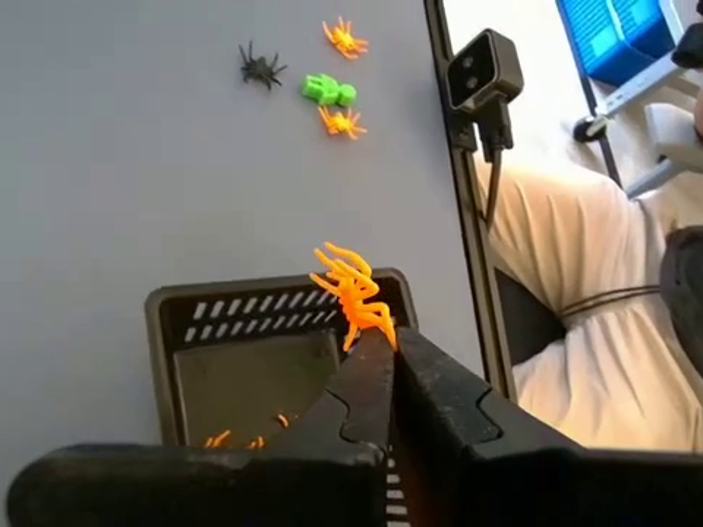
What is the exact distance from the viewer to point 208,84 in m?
0.266

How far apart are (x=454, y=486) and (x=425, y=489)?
0.015 m

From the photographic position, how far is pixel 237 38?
288 mm

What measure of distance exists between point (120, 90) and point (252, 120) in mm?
71

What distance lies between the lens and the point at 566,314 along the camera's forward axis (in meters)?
0.779

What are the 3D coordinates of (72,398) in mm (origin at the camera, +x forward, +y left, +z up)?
(183, 112, -54)

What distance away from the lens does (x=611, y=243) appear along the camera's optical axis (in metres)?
0.754

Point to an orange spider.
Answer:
[352,292]

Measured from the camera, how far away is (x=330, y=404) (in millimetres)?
68

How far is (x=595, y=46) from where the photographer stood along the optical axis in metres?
2.183

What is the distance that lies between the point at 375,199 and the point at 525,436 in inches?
9.67

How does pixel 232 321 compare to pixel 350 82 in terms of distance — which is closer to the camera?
pixel 232 321

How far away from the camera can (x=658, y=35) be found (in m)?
2.007

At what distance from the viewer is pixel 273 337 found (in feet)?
0.756

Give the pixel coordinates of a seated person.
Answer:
[677, 306]

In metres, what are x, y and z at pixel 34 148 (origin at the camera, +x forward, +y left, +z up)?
(0.209, 0.145, 0.053)

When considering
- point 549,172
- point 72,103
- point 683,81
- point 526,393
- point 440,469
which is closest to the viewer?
point 440,469

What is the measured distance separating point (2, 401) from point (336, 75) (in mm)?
261

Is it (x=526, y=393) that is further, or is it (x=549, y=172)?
(x=549, y=172)
